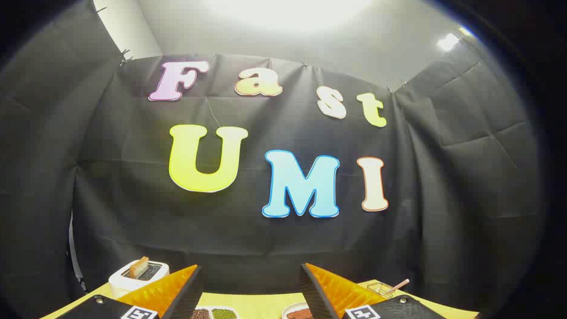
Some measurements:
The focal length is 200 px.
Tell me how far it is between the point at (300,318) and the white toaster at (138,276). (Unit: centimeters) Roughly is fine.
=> Somewhere around 45 centimeters.
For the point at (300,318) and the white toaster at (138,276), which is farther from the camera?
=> Farther: the point at (300,318)
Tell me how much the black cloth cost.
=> Can't tell from the photo
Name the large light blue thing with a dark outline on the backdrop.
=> The letter M
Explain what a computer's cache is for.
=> It keeps frequently used data close at hand so the computer can reach it faster.
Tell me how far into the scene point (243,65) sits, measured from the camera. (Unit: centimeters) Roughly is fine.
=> Around 97 centimeters.
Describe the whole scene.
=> A wide fisheye view shows a black cloth backdrop with colourful letters spelling "Fast UMI" under a bright ceiling light. In the foreground, two orange and black gripper fingers with printed square markers reach over a yellow table. A few items sit on the table, partly hidden along the bottom edge.
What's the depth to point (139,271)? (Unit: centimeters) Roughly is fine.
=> That's 32 centimeters.
